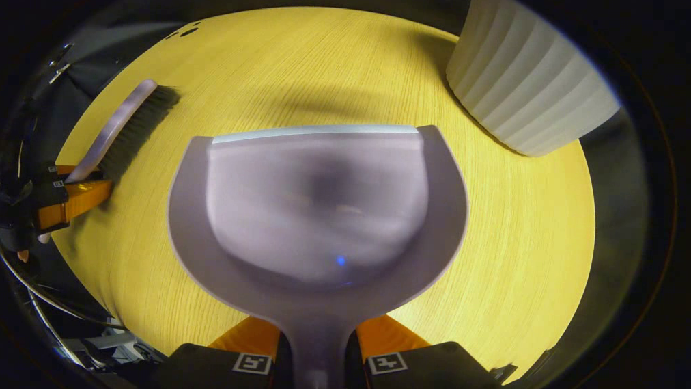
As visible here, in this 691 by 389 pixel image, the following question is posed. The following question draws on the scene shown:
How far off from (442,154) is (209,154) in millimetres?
205

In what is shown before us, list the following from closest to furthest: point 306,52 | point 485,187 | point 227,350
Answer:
point 227,350 < point 485,187 < point 306,52

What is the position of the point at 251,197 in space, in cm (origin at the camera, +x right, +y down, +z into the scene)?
(-7.7, 0.2, 16.9)

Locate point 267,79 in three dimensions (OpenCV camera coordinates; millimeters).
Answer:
(-93, -168, 230)

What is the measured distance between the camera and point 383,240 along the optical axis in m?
0.17

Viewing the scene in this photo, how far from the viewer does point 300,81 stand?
0.23 m

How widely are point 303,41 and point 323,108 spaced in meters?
0.19

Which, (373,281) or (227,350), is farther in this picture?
(373,281)

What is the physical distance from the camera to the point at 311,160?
0.18 meters

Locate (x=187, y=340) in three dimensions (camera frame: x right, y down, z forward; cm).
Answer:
(-15.3, 16.7, 12.8)

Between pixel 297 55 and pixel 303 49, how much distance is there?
2.2 centimetres

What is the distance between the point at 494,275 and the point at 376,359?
176mm

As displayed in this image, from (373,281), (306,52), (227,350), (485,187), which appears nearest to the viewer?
(227,350)

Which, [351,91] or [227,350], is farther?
[351,91]

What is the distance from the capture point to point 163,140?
19.6cm

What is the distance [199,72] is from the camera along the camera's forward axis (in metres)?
0.24

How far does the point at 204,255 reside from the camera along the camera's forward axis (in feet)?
0.42

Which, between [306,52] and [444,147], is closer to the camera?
[444,147]

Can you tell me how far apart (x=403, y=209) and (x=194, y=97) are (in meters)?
0.30

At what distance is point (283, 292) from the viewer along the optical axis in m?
0.14

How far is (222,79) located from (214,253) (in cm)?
26.4

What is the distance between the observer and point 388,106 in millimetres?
223

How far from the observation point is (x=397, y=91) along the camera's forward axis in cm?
23.2
